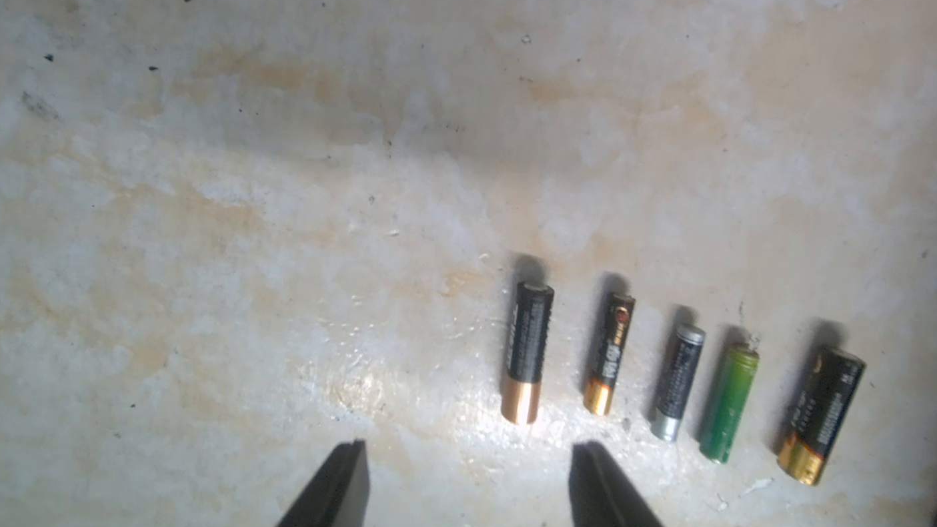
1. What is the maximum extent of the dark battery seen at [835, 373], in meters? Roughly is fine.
0.05 m
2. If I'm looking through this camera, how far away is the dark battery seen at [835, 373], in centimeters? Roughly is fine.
16 cm
